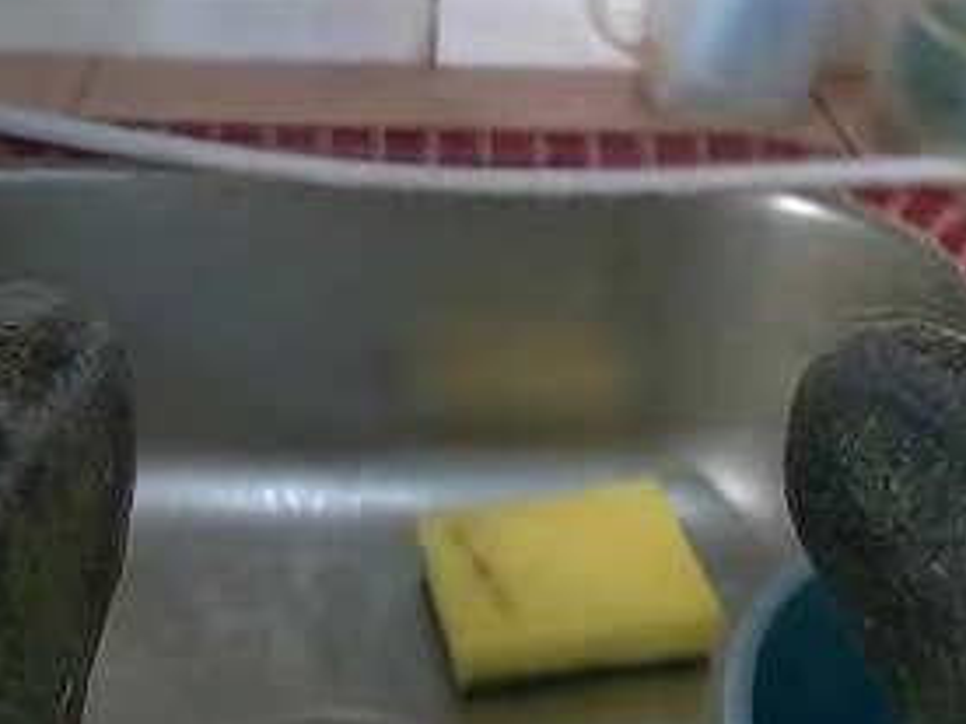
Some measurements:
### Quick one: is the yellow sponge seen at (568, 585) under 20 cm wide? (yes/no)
Yes.

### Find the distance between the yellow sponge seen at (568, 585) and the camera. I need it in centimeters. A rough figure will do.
49

